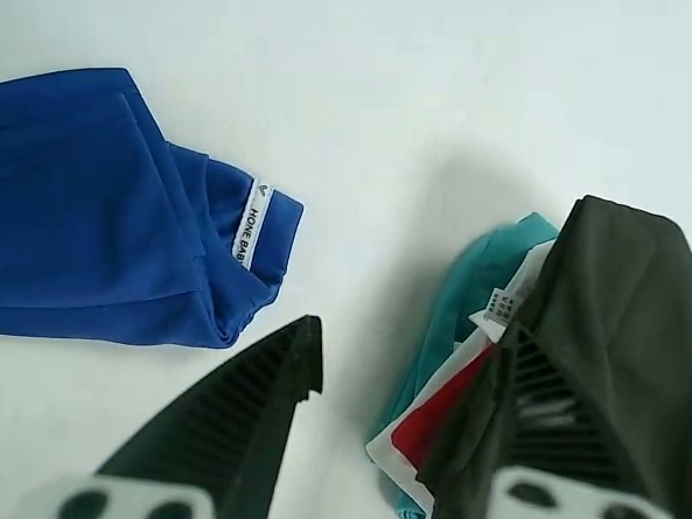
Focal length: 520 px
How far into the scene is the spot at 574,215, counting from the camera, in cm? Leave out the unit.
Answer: 21.5
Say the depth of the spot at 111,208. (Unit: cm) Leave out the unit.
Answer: 22.2
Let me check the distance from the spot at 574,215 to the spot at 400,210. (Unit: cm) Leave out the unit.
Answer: 9.1
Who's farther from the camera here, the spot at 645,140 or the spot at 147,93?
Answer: spot at 645,140
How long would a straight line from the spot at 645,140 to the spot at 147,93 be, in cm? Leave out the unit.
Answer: 28.7
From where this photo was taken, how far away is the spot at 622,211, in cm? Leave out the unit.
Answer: 21.9
